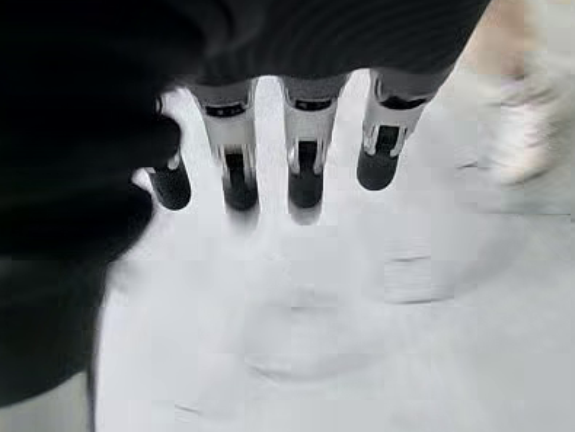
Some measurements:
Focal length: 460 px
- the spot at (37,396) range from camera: 2.3 inches.
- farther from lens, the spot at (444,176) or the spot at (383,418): The spot at (444,176).
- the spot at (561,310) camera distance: 27.2 inches.
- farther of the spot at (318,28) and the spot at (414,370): The spot at (414,370).
